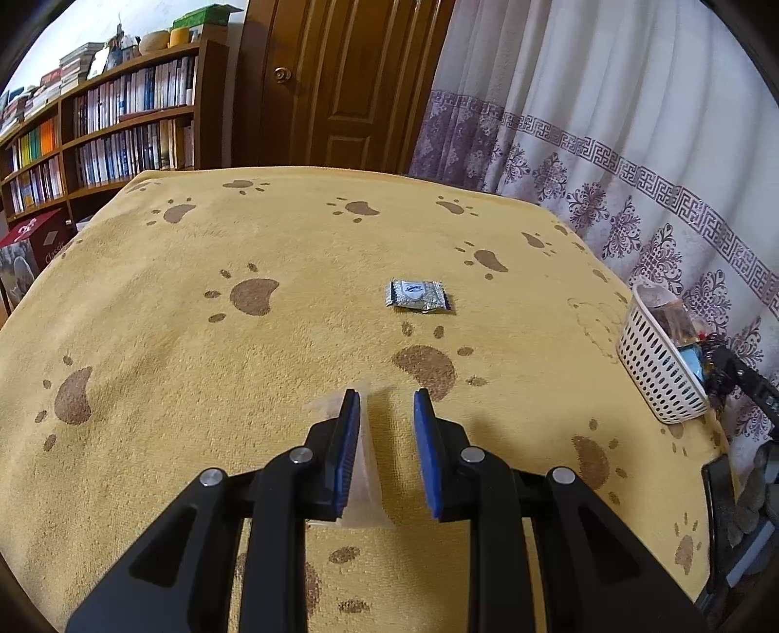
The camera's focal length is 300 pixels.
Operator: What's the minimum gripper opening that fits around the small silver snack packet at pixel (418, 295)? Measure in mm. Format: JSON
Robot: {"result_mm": 24}
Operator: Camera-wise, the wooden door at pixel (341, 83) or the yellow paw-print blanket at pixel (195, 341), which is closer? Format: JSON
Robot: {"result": "yellow paw-print blanket"}
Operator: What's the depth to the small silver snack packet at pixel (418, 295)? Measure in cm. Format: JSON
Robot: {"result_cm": 22.9}
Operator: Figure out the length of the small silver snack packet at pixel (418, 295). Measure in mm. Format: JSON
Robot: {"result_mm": 50}
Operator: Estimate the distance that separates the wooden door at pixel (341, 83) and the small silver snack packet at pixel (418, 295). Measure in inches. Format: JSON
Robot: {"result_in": 46.9}
